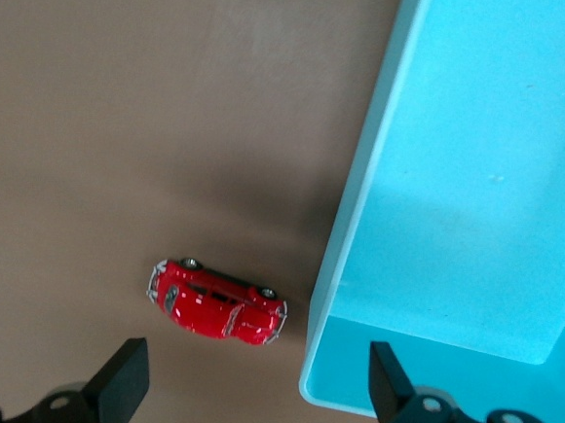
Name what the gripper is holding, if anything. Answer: The gripper isn't holding anything.
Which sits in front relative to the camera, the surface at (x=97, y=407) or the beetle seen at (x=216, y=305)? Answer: surface at (x=97, y=407)
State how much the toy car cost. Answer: Can't tell from the photo.
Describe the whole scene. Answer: A small red toy car lies on a plain brownish surface, next to a light blue open container on the right. Two black gripper fingers reach in from the bottom edge of the photo.
